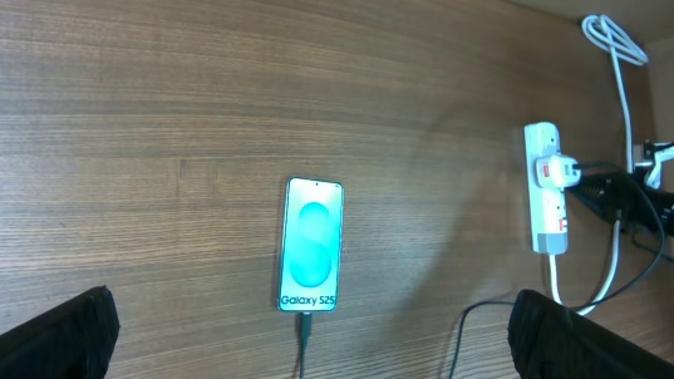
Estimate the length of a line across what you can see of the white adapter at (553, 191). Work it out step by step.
True size ≈ 20.2 cm
Opposite edges: (550, 123), (556, 253)
Size in the image = √((556 - 550)² + (253 - 123)²) = 130 px
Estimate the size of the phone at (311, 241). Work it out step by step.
True size ≈ 14.4 cm
Opposite edges: (307, 312), (315, 180)
Size in the image = √((315 - 307)² + (312 - 180)²) = 132 px
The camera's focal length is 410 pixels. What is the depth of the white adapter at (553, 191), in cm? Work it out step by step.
Distance from the camera = focal length · true size / size in the image = 410 · 20.2 / 130 = 63.7 cm
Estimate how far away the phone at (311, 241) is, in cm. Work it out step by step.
Distance from the camera = focal length · true size / size in the image = 410 · 14.4 / 132 = 44.7 cm
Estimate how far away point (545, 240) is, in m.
0.613
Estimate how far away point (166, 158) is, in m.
0.404
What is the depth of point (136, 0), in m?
0.410
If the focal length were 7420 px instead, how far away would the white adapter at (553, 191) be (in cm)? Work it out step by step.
Distance from the camera = focal length · true size / size in the image = 7420 · 20.2 / 130 = 1153.0 cm
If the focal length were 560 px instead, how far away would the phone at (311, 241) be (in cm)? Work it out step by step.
Distance from the camera = focal length · true size / size in the image = 560 · 14.4 / 132 = 61.1 cm
